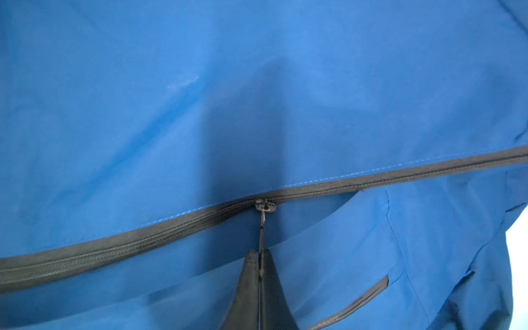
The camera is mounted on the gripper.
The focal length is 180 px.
The gap from the gripper tips to the zip seen at (55, 267) is around 9.5 cm.
